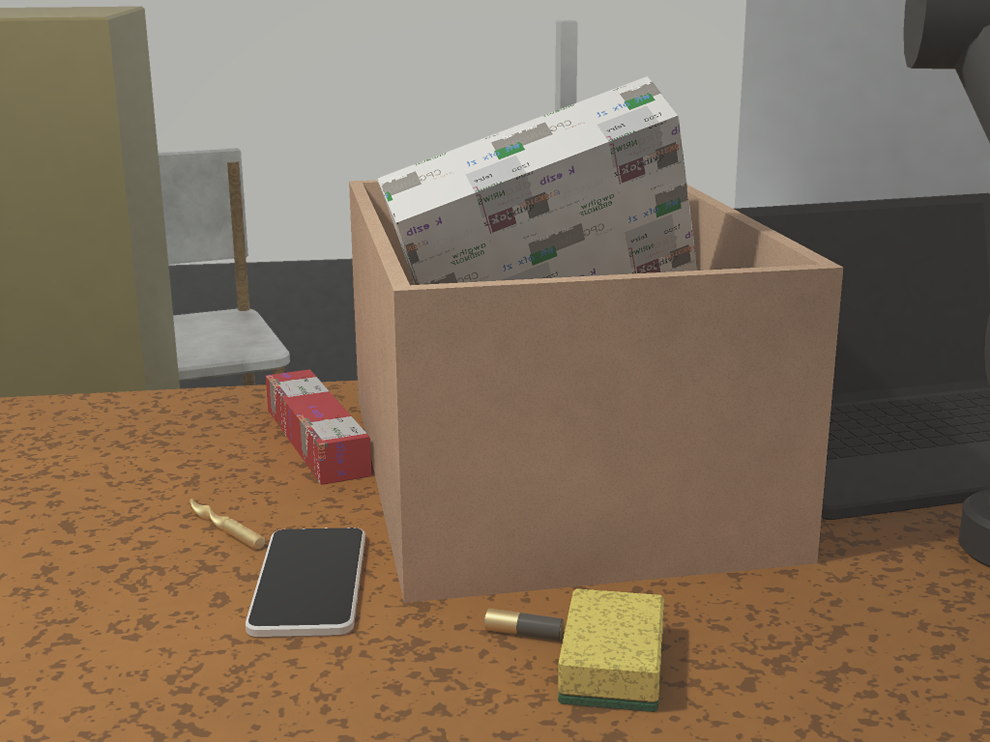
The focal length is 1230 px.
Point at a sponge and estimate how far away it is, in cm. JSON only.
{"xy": [612, 650], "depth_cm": 72.6}
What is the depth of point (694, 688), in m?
0.740
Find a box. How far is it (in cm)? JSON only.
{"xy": [318, 427], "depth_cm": 104.9}
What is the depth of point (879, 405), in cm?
116.2
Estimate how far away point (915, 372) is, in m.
1.190
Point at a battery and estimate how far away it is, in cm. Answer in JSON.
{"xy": [524, 624], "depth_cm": 79.0}
